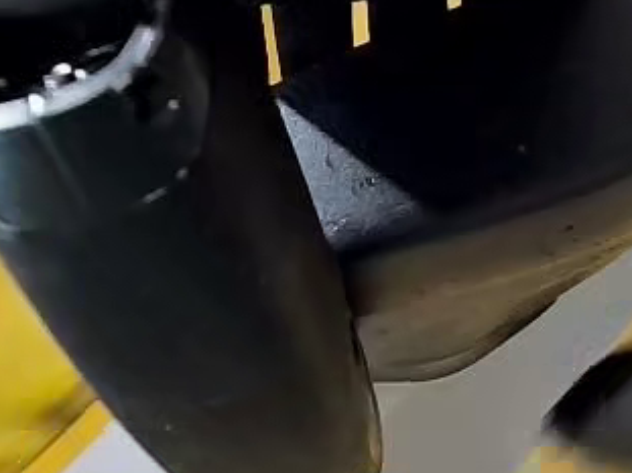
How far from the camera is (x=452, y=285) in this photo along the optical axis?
0.07 metres

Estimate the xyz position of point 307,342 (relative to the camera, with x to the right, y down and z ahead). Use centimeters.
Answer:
(-0.1, 1.1, 6.7)

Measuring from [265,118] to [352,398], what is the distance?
3.7 cm

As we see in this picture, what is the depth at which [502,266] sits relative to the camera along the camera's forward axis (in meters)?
0.07

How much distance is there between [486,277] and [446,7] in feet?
0.10

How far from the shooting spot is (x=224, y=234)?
0.189 feet

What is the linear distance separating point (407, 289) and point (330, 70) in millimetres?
27

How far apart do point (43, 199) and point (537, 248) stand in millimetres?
51

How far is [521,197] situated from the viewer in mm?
65

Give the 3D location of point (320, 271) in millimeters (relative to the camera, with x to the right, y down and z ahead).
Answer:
(0, 4, 65)

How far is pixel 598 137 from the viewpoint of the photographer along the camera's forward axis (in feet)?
0.22

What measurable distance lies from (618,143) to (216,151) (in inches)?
1.71

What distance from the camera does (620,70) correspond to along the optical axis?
67 millimetres

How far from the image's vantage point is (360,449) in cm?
8.2

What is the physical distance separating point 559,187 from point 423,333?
0.095 ft

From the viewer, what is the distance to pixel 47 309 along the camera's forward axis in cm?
6.3

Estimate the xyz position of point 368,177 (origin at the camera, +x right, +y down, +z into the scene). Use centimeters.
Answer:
(0.6, -0.7, 6.7)

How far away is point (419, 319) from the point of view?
0.254ft
